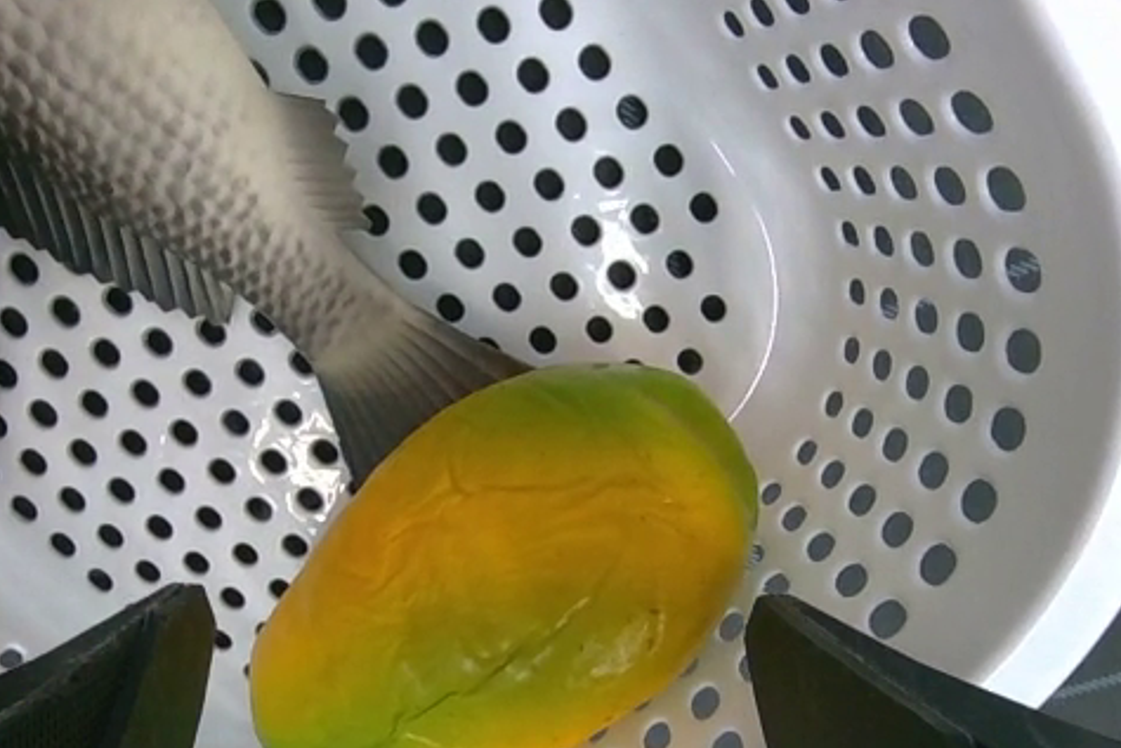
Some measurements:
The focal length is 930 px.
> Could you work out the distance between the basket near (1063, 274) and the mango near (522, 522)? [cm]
8.2 cm.
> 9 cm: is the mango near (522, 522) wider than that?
No.
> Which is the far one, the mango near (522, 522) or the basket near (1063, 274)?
The mango.
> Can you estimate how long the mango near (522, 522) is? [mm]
103 mm.
